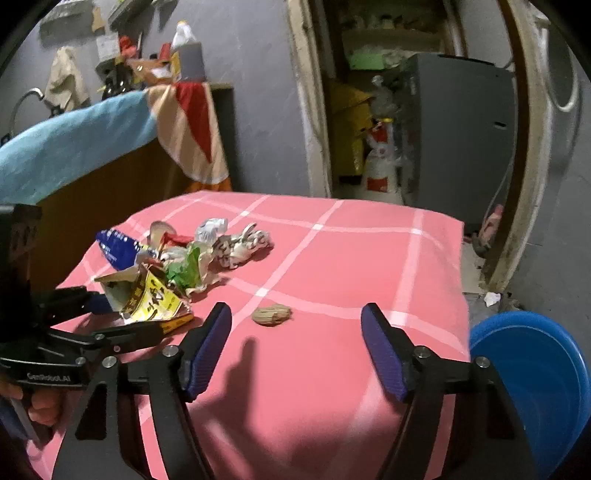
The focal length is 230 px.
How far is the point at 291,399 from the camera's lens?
9.9cm

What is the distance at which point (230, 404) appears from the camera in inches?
3.94

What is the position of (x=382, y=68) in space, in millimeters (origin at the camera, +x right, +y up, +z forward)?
(620, 1244, 1126)

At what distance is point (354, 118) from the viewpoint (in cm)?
127.8

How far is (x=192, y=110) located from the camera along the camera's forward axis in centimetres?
43.2

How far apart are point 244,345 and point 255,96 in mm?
664

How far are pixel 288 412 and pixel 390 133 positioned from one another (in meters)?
1.561

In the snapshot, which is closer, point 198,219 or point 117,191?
point 198,219

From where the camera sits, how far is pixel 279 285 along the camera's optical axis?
18.4 centimetres

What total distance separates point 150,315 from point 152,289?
0.022 meters

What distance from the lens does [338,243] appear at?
215 mm

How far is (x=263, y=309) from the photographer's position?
15.5cm

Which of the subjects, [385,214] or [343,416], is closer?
[343,416]

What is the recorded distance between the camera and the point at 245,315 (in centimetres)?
16.1

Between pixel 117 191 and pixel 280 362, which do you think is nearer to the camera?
pixel 280 362

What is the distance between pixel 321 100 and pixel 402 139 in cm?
90.8

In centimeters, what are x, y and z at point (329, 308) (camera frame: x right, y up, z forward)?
(2.5, -4.2, 14.9)
